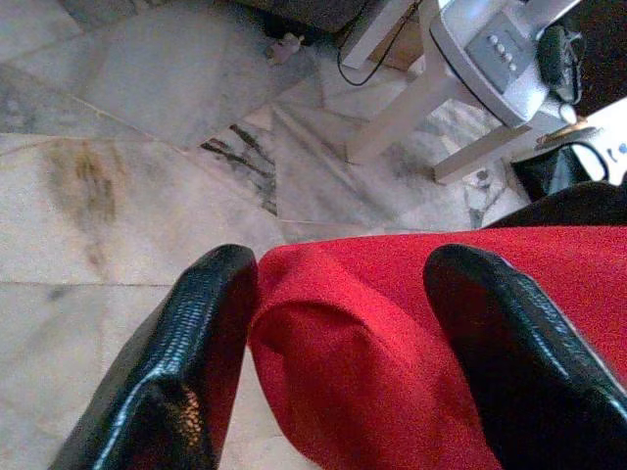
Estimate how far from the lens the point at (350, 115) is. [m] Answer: Estimated at 0.940 metres.
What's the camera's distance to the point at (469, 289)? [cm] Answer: The point at (469, 289) sits about 8.0 centimetres away.
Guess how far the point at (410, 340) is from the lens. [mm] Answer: Its depth is about 87 millimetres.
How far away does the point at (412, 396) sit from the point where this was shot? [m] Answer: That's 0.079 metres.
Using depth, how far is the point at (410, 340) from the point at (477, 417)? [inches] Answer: Around 0.8 inches, point to point.
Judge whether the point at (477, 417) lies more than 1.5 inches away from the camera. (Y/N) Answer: Y
